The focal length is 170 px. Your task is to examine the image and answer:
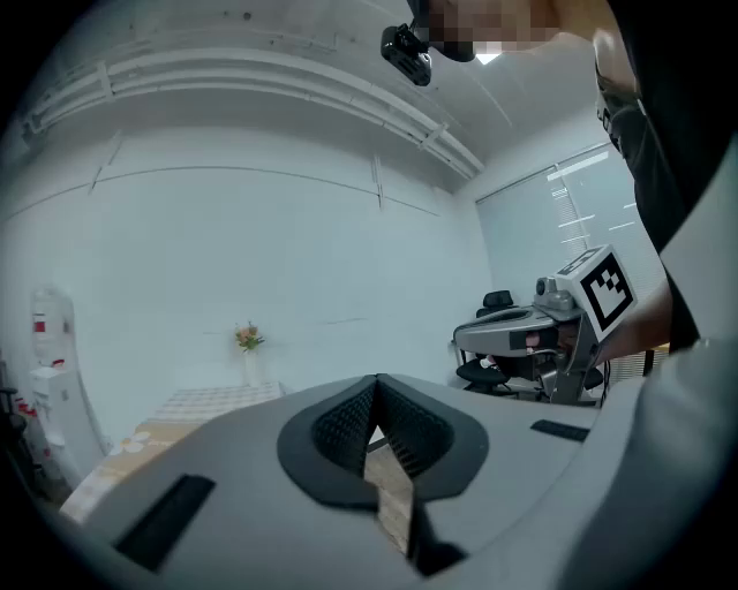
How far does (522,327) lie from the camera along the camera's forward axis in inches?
5.05

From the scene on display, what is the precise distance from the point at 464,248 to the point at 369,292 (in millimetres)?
1681

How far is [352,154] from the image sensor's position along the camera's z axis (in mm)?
1433

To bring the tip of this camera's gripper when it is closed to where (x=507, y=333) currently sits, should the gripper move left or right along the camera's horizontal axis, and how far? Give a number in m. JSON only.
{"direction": "right", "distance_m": 0.123}

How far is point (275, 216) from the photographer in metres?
1.023

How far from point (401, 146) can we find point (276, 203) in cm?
190.1

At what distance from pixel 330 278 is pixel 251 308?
1.748 ft

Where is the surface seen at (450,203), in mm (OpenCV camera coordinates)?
(1149, -1283, 2203)

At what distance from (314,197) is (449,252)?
160.0 centimetres

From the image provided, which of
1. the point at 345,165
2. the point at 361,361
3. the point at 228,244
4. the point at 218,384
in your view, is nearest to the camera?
the point at 218,384

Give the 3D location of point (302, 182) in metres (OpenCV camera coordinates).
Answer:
(-0.512, -0.842, 1.149)

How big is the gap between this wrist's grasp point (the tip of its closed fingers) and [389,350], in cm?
130.5

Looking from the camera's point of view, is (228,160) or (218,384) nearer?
(218,384)

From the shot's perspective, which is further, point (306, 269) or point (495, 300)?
point (495, 300)

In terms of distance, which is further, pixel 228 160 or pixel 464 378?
pixel 464 378

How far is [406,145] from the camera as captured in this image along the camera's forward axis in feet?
6.399

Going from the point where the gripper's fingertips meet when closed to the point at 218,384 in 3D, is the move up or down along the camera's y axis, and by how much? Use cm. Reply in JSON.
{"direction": "down", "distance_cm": 46.4}

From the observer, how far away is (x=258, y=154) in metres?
0.981

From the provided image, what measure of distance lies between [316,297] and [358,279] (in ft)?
1.121

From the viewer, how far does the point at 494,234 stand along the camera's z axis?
1.872 metres

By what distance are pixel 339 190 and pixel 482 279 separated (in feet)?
6.541

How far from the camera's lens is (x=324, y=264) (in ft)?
3.828

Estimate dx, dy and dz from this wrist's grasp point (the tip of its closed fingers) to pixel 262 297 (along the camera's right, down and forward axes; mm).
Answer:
(-645, -23, 825)

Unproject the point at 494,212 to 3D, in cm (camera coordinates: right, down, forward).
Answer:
(157.9, -102.3, 182.5)

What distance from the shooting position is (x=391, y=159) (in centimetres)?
172.3

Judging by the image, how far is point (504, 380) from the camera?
1161mm

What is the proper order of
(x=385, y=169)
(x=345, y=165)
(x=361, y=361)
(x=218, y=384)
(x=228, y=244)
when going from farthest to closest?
(x=385, y=169)
(x=345, y=165)
(x=361, y=361)
(x=228, y=244)
(x=218, y=384)
